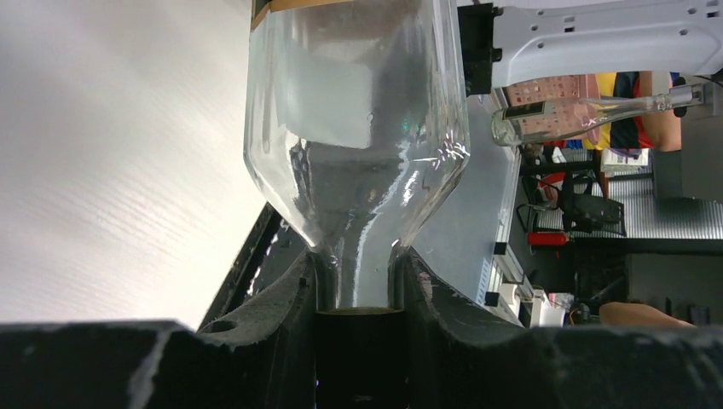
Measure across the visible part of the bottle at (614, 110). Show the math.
Actual size ≈ 41.3 cm
Edges: (492, 129), (692, 99)
Size in pixels = √((692 - 492)² + (129 - 99)²) = 202 px
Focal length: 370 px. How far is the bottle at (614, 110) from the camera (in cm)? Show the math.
Depth = focal length · actual size / size in pixels = 370 · 41.3 / 202 = 75.6 cm
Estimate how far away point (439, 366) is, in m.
0.073
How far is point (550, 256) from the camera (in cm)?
410.0
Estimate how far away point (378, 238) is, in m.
0.109
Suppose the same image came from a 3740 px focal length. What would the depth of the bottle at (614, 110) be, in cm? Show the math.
Depth = focal length · actual size / size in pixels = 3740 · 41.3 / 202 = 764.7 cm
